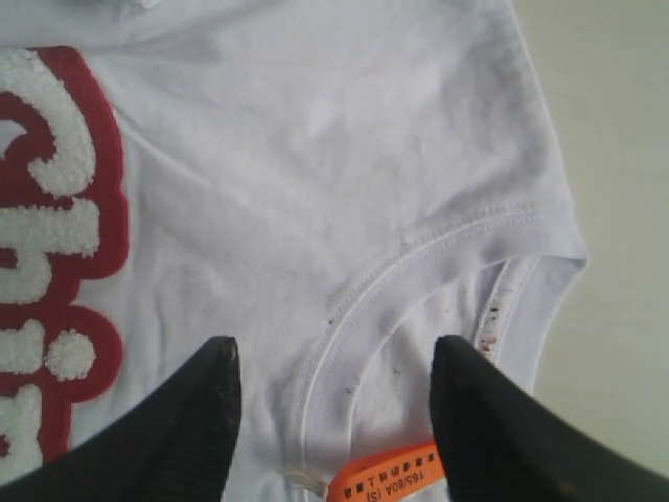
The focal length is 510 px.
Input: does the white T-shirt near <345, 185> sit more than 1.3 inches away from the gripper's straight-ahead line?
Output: No
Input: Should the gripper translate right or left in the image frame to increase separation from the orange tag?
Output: left
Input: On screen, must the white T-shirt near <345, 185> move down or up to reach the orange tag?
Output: down
